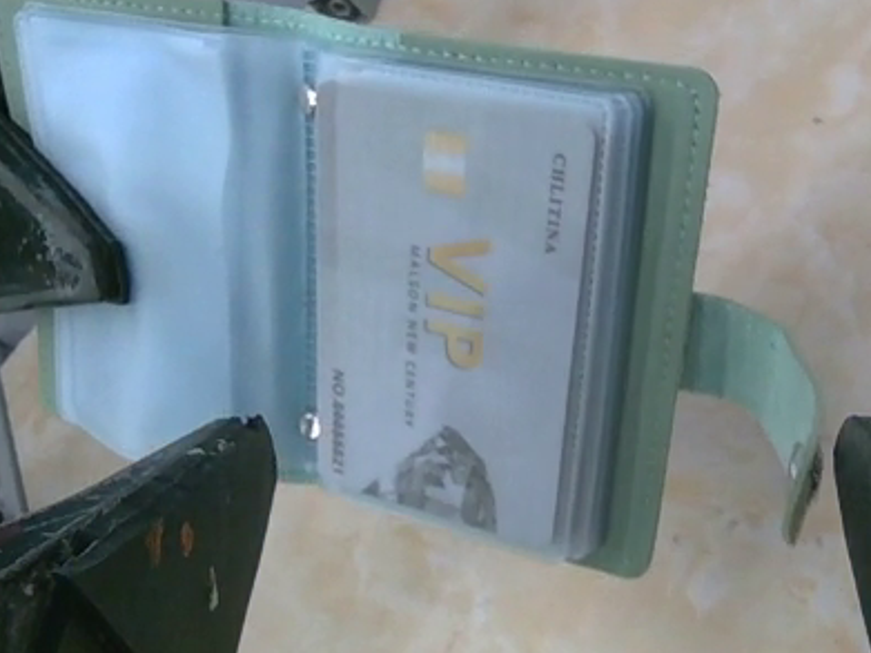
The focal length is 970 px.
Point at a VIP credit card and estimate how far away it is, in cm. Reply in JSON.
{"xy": [457, 157], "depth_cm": 17.0}
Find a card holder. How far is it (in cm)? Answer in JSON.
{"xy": [174, 94], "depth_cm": 18.6}
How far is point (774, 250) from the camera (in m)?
0.340
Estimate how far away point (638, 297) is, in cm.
17.3
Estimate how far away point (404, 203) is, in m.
0.177
